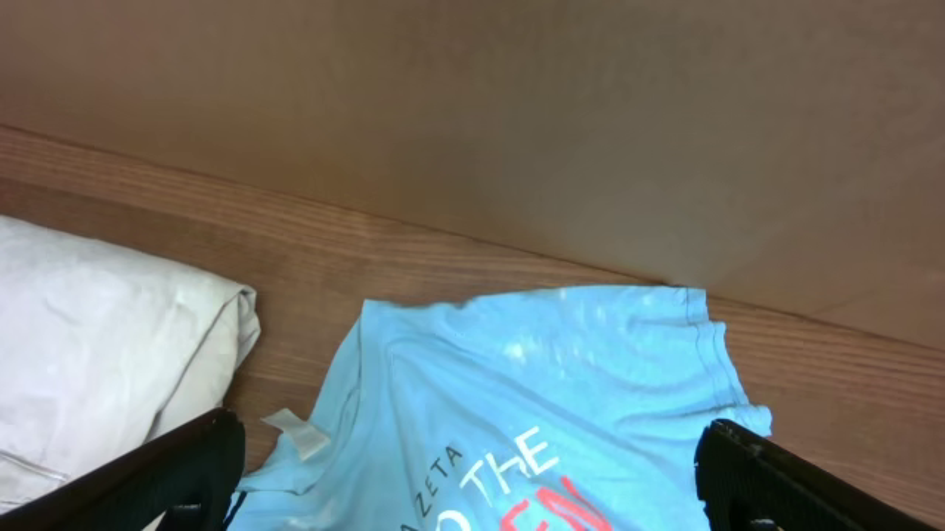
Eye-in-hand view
Operator: If we only count the gripper's forward direction, how far is the white tag from the fingertips?
Robot: 0.206 m.
Operator: What forward advance puts the fingertips level with the fabric at (x=517, y=406)?
Robot: 0.242 m.
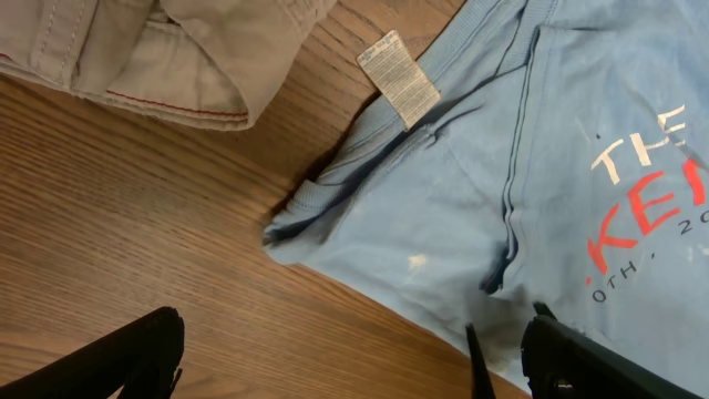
Operator: If we only count the gripper's forward direction, how far is the lettering at (x=638, y=205) from the fingertips?
Robot: 0.175 m.
Operator: What forward advance puts the fingertips level with the fabric at (x=178, y=60)?
Robot: 0.075 m.
